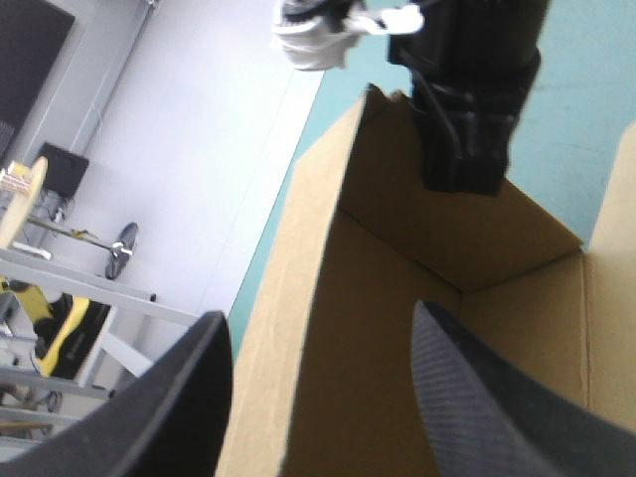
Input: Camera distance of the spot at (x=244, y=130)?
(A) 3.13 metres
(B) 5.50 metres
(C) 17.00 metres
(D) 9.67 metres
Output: (A)
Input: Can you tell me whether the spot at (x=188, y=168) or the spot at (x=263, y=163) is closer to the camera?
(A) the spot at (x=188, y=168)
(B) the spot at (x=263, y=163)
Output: (B)
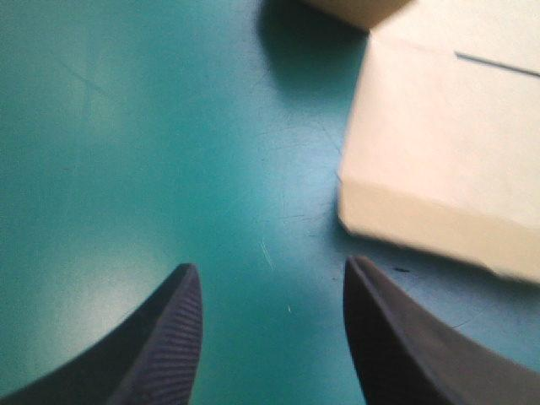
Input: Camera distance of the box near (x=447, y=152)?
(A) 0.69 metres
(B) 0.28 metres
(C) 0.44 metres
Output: (B)
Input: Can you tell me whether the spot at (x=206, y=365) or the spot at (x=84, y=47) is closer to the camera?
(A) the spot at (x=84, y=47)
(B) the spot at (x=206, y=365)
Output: (B)
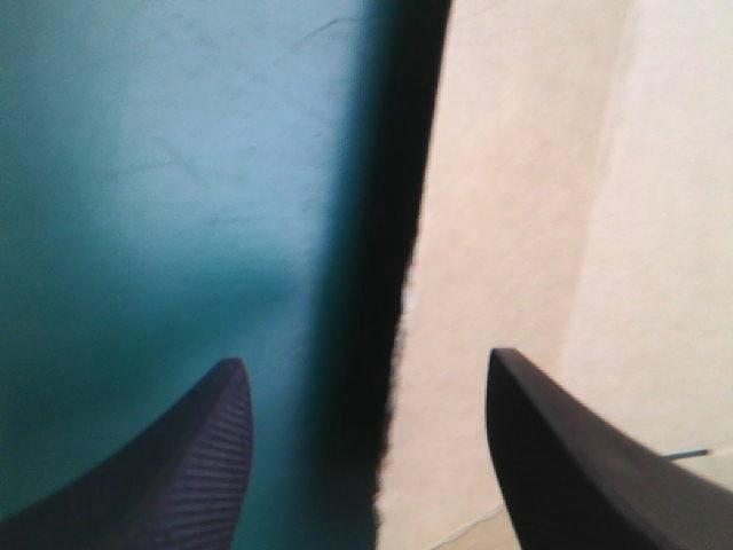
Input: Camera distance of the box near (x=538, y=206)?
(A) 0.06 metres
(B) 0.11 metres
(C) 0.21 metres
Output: (C)
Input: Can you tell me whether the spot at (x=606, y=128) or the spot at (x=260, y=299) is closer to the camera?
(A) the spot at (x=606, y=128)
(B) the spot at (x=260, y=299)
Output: (B)
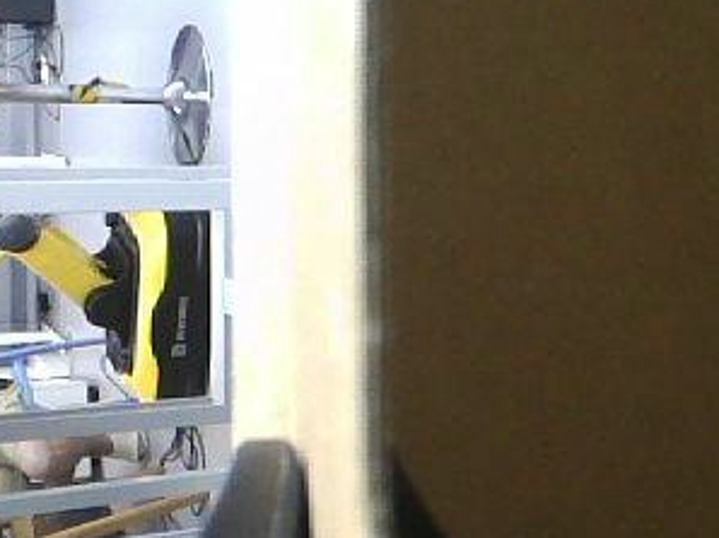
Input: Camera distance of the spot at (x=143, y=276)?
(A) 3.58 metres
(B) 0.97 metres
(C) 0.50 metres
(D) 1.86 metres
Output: (A)
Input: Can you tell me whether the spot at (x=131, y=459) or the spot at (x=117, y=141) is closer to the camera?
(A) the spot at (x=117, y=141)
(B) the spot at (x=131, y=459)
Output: (B)
